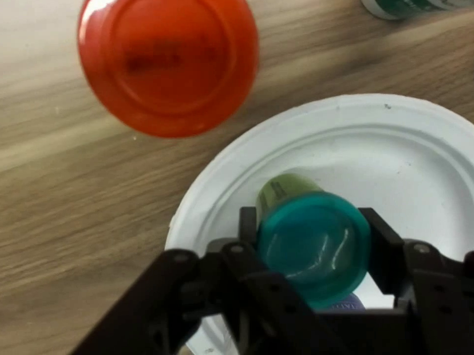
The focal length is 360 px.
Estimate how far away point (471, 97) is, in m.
0.21
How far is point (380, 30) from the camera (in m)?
0.19
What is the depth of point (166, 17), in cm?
8.5
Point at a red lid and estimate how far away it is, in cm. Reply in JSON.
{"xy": [168, 64], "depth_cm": 8.9}
